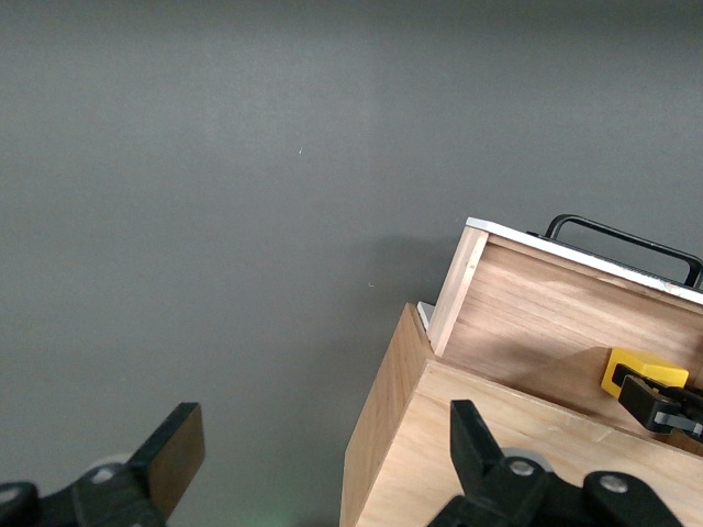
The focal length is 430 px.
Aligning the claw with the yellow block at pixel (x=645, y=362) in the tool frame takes 0.301 m right and 0.055 m down.
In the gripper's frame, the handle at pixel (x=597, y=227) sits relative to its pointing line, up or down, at 0.080 m up.
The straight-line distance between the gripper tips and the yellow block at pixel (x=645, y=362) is 0.398 m.
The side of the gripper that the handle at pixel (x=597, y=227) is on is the right.
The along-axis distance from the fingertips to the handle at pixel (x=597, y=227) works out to 0.272 m.
